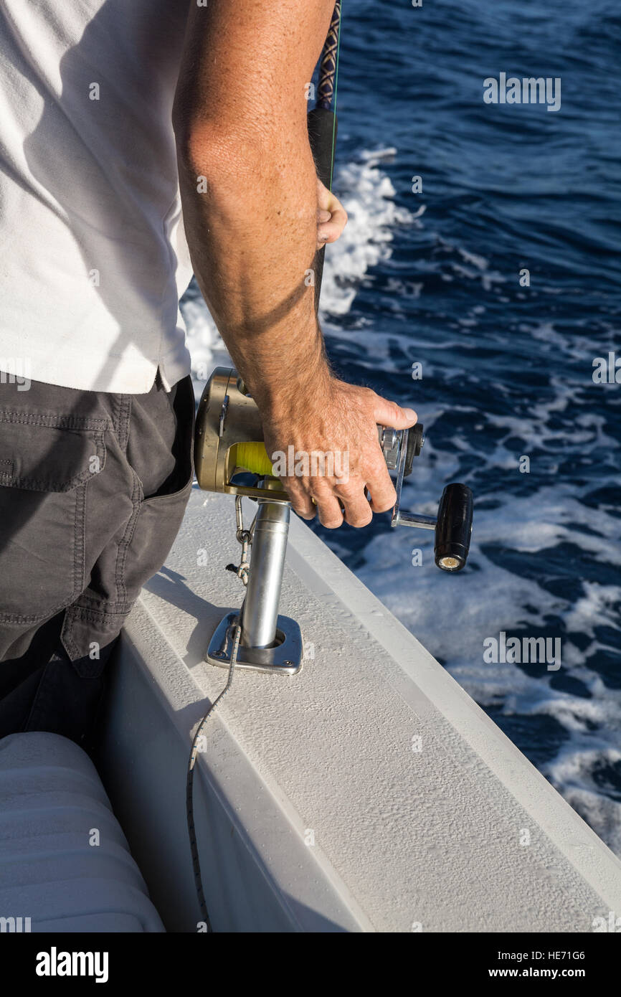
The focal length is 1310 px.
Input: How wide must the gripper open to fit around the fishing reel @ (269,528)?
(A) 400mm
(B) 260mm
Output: (B)
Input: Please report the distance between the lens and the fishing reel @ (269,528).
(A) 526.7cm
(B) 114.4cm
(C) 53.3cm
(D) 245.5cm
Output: (B)
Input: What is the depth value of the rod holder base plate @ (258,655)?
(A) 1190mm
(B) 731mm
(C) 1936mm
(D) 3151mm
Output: (A)
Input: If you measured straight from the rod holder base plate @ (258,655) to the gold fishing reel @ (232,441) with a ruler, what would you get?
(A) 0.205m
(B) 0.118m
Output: (A)
